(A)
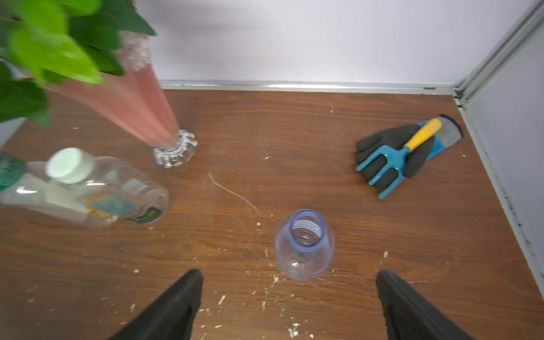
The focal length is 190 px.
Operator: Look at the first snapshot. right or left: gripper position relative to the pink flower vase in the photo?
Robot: right
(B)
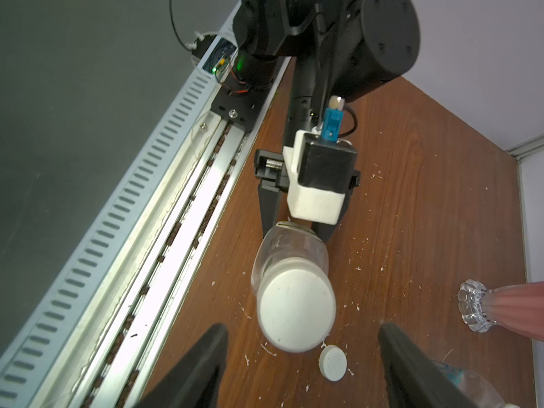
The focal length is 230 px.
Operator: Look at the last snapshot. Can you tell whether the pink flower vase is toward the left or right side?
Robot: right
